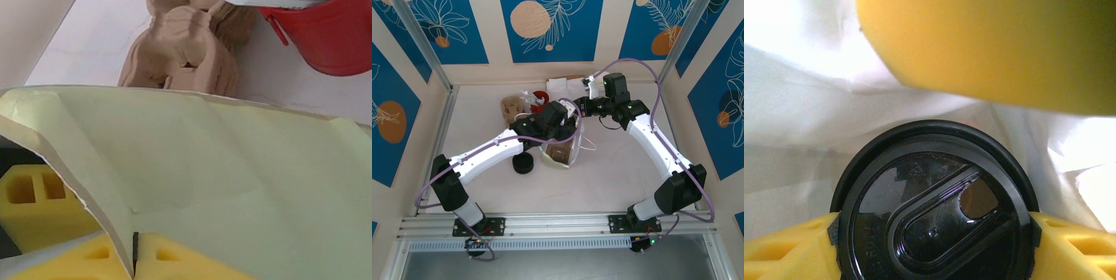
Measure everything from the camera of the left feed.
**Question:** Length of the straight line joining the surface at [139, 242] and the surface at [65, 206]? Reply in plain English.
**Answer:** It comes to 0.069 m.

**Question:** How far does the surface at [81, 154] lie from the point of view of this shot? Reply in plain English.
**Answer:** I'd estimate 0.094 m.

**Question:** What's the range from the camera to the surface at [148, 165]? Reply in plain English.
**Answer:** The camera is 0.121 m from the surface at [148, 165].

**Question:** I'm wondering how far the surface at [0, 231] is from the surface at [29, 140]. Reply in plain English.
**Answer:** Around 0.065 m.

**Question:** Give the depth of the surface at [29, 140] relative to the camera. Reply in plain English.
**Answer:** It's about 0.092 m away.

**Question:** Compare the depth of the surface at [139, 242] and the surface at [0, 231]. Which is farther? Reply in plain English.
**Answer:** Looks like the surface at [0, 231].

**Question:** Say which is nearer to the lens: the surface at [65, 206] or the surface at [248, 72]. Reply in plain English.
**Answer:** The surface at [65, 206].

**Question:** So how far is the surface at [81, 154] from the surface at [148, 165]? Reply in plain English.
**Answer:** Best guess: 0.031 m.

